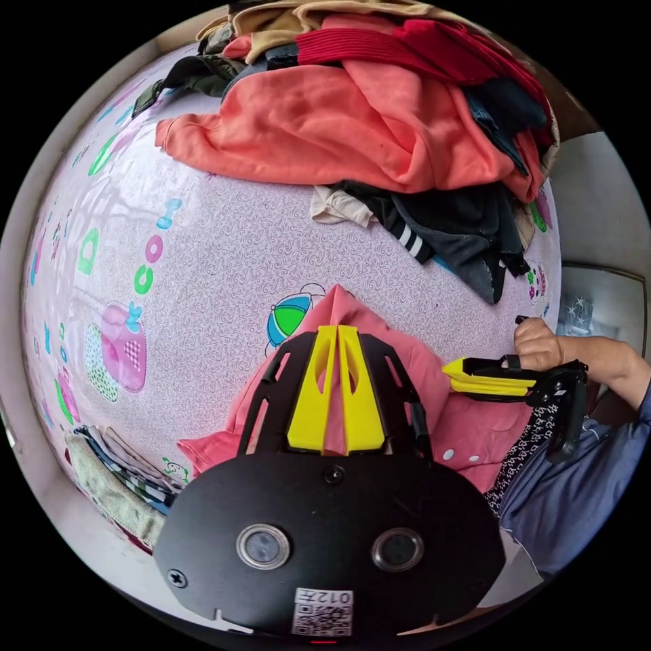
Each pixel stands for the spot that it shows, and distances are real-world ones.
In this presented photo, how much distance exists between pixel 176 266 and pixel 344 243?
21.7 cm

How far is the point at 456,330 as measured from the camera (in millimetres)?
250

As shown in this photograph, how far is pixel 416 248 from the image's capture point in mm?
212

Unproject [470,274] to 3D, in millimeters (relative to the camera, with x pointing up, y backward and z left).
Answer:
(80, -220, -204)

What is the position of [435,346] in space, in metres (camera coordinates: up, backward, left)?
(-0.023, -0.247, -0.154)

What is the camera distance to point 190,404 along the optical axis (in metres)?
0.22

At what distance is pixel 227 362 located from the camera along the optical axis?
0.21 meters

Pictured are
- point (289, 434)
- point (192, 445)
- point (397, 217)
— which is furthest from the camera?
point (397, 217)

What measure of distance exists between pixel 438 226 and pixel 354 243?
10.9 cm

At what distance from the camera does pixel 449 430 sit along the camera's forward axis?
259mm

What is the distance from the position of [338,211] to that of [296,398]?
0.21 meters

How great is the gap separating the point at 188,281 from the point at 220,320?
6.7cm

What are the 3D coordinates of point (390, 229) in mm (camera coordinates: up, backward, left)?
(125, -208, -78)

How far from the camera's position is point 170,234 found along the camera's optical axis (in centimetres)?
18.2

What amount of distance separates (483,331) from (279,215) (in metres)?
0.35

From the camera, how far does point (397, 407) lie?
2.85 inches

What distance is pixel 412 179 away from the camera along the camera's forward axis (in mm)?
151

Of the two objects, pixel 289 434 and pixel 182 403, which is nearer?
pixel 289 434

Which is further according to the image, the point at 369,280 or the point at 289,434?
the point at 369,280

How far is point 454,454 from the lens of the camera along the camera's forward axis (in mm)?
273

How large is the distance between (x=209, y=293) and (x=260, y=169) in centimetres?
16.5

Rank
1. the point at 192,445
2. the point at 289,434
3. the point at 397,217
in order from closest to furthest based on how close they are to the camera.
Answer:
the point at 289,434
the point at 192,445
the point at 397,217

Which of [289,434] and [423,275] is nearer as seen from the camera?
[289,434]
